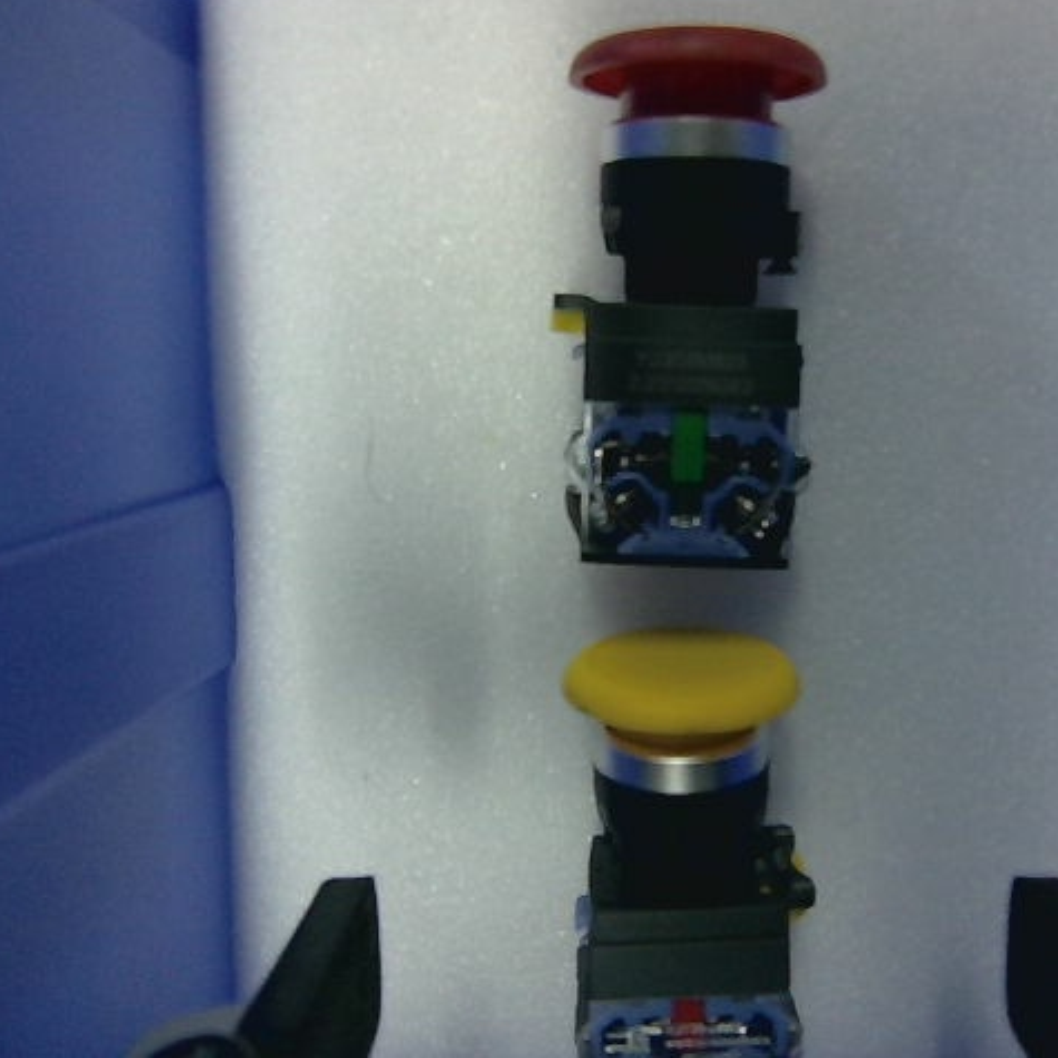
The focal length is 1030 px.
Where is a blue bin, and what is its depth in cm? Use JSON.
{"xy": [38, 435], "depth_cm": 13.4}
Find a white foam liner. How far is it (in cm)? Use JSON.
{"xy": [974, 549], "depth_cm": 18.7}
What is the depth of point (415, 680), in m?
0.191
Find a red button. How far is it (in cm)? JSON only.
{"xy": [696, 65], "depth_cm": 14.3}
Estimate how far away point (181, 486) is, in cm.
17.2
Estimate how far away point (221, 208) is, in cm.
17.8
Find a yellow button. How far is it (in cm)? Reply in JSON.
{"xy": [682, 687], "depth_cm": 16.4}
